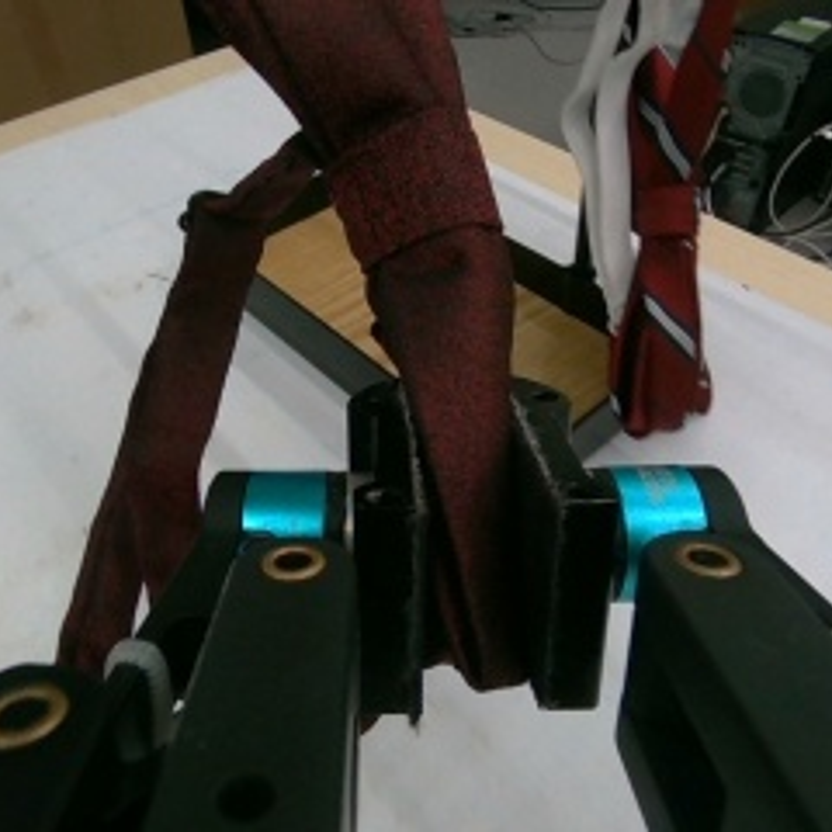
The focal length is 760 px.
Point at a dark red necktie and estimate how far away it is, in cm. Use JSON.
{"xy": [656, 358], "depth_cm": 20.9}
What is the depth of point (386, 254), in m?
0.088
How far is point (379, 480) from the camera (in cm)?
8.9
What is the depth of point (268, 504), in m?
0.085
